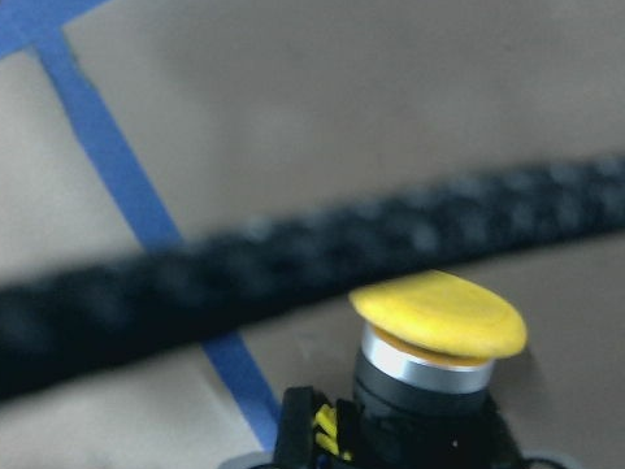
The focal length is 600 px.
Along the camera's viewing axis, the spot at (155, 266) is 0.152 metres out.
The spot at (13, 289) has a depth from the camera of 0.154 metres.
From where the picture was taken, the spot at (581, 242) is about 0.152 metres away.
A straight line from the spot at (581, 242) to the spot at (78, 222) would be 0.126 metres long.
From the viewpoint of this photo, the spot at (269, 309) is 0.155 metres away.
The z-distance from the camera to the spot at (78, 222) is 0.150 metres.
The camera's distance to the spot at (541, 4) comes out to 0.138 metres.
